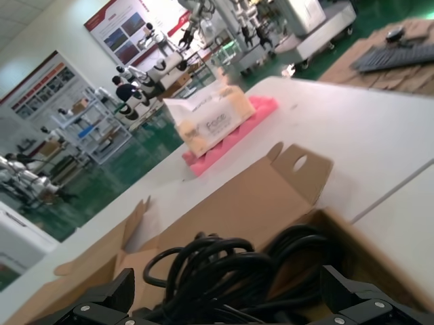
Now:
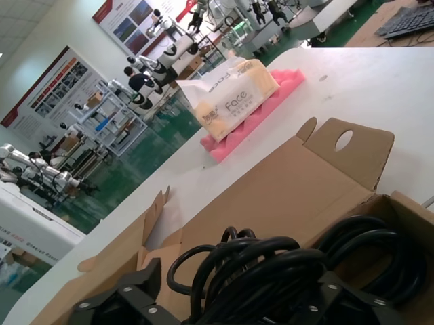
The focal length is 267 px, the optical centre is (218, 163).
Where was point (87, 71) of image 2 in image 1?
[74, 77]
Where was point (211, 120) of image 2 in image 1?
[193, 138]
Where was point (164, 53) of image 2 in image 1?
[154, 67]
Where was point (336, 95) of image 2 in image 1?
[301, 123]
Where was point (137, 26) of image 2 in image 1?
[129, 37]
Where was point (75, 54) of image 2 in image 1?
[63, 59]
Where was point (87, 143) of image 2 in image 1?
[68, 149]
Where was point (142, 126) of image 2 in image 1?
[126, 136]
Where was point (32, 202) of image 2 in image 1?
[6, 206]
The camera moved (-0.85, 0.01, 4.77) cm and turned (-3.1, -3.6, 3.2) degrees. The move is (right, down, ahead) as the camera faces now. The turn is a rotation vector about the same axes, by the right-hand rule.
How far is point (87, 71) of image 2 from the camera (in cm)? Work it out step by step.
Match in image 1: (74, 77)
Lens distortion: small
Corrected for the turn = (74, 77) rotated by (3.1, 3.6, -3.2) degrees = (88, 71)
Shift in x = 88 − 87 = 1 px, too small to triangulate
Estimated depth ≈ 652.8 cm
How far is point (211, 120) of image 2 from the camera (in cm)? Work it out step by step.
Match in image 1: (193, 138)
Lens distortion: small
Corrected for the turn = (193, 138) rotated by (3.1, 3.6, -3.2) degrees = (208, 124)
Shift in y = 124 − 120 = 4 px, too small to triangulate
Estimated depth ≈ 48.6 cm
